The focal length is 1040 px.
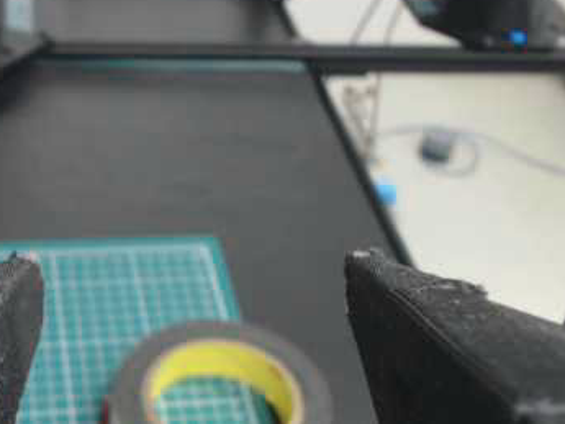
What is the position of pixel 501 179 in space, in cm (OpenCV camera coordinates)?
(45.8, -6.8, 225.0)

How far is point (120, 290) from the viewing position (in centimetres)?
64.2

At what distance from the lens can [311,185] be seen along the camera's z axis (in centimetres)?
76.4

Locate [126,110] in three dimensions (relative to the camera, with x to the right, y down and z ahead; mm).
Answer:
(-119, -77, 795)

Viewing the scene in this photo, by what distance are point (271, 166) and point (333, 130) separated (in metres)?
0.08

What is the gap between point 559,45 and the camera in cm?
98.0

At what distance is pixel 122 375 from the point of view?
55.4cm

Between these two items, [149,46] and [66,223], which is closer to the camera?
[66,223]

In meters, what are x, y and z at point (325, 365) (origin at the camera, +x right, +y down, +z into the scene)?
(0.025, 0.092, 0.627)

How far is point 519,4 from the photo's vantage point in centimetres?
95.6

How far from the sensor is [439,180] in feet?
7.22

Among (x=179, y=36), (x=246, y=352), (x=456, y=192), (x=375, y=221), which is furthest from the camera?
(x=456, y=192)

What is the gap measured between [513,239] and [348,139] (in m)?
1.33

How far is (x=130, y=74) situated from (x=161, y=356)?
1.083ft

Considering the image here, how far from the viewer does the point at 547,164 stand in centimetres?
232.6

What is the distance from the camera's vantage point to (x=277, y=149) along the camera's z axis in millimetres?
791

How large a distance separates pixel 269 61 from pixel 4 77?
0.22 metres

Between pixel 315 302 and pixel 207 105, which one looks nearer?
pixel 315 302

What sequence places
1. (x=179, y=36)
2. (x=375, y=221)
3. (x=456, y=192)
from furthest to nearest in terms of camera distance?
(x=456, y=192) > (x=179, y=36) > (x=375, y=221)

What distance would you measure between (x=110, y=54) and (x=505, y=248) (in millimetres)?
1358

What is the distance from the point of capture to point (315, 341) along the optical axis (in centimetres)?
64.2

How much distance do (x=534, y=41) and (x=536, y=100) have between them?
162.9 cm
